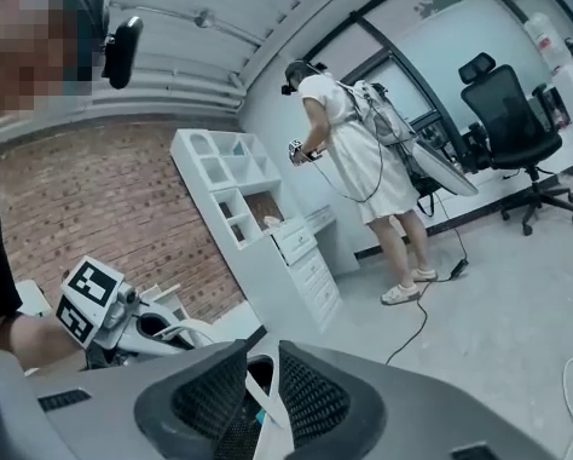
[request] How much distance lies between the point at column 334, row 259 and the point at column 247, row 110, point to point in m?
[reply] The distance is about 2.39 m.
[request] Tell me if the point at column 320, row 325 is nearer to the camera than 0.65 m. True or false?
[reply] False.
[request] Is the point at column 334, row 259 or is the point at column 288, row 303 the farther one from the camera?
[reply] Farther: the point at column 334, row 259
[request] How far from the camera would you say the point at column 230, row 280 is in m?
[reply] I'd estimate 1.52 m.
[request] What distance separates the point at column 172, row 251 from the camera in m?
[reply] It's roughly 1.25 m from the lens.
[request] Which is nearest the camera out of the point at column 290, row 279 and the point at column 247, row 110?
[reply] The closer one is the point at column 290, row 279.
